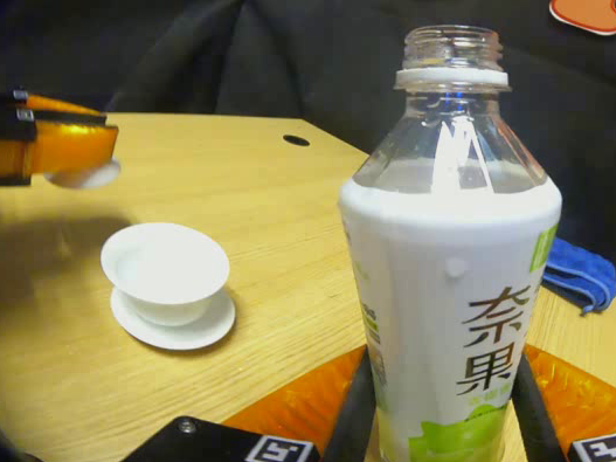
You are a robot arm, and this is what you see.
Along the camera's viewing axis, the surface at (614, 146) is 0.37 m out.
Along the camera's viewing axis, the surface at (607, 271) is 0.41 m out.
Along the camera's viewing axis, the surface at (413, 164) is 0.08 m out.
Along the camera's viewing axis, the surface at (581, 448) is 0.06 m out.
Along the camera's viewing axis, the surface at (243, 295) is 0.31 m out.
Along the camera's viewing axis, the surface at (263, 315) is 0.29 m out.
